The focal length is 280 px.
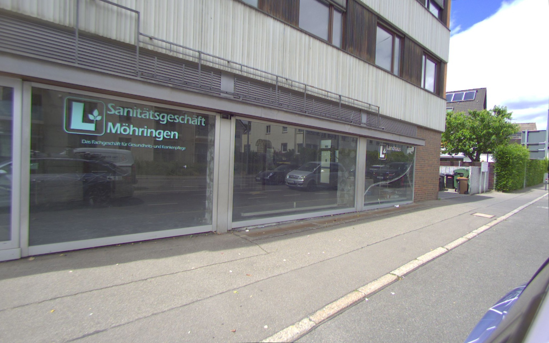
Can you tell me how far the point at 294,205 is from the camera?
8690 mm

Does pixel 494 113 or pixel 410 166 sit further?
pixel 494 113

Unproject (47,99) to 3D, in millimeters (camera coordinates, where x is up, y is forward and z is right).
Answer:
(1690, 7273, -5714)

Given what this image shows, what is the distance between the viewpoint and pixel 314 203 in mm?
9226

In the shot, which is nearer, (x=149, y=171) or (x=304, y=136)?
(x=149, y=171)

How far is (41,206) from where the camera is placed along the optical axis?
709 centimetres

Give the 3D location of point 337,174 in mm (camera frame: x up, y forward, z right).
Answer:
(-175, 8111, 1904)

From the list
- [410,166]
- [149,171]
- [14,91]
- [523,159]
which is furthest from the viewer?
[523,159]

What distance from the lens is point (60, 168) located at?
7.56 m

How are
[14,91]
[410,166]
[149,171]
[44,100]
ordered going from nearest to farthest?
[14,91]
[44,100]
[149,171]
[410,166]

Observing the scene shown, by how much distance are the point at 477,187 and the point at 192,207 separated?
1723 cm

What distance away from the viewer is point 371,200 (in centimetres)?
955

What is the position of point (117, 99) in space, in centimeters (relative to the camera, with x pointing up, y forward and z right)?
(107, 456, -246)

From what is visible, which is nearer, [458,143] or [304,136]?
[304,136]

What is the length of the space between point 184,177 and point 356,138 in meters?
6.49

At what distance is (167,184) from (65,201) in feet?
10.7

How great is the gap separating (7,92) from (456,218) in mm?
10184

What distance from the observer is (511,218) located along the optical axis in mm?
9133

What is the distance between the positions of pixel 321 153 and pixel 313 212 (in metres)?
11.3

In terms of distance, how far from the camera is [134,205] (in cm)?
748

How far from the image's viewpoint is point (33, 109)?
12.4 ft

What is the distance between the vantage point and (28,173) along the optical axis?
3.80m

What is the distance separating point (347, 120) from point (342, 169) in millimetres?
1641
